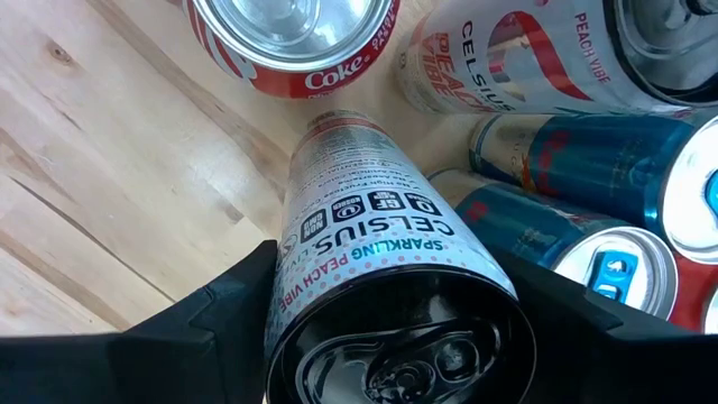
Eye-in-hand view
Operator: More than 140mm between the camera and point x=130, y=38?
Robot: yes
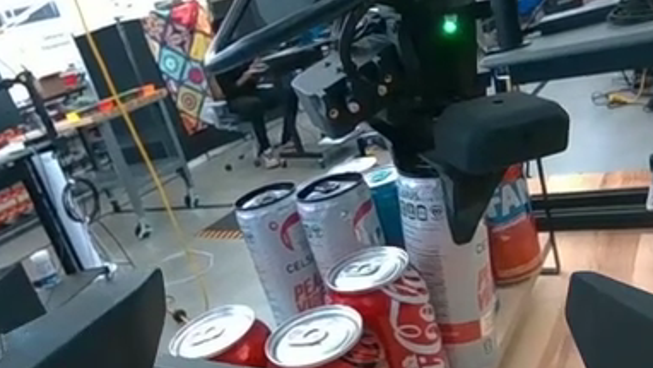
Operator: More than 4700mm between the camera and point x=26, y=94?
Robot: no
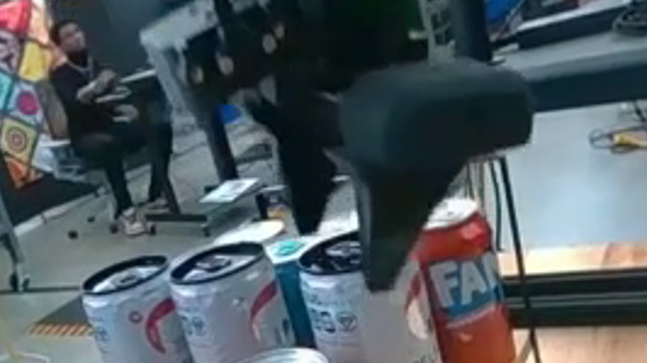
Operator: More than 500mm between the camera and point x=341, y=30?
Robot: no
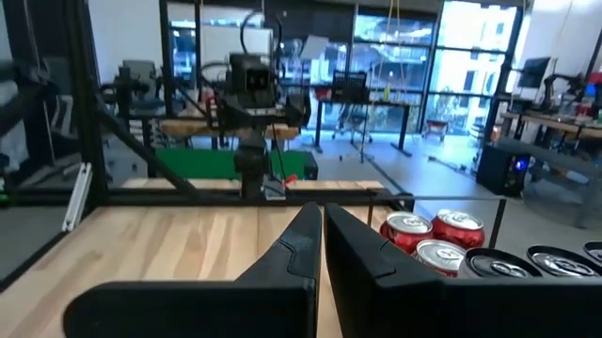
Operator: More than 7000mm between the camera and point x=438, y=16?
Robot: no
